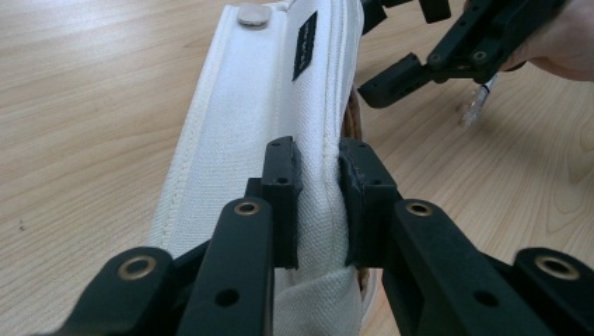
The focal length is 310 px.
Between the surface at (x=456, y=128) and the surface at (x=465, y=18), the lens is nearest to the surface at (x=465, y=18).
Of the surface at (x=206, y=170) and the surface at (x=441, y=153), the one farther from the camera is the surface at (x=441, y=153).
The estimated depth of the surface at (x=577, y=256) from the camera is 21.9 centimetres.
The camera is separated from the surface at (x=565, y=216) by 23.6 centimetres.
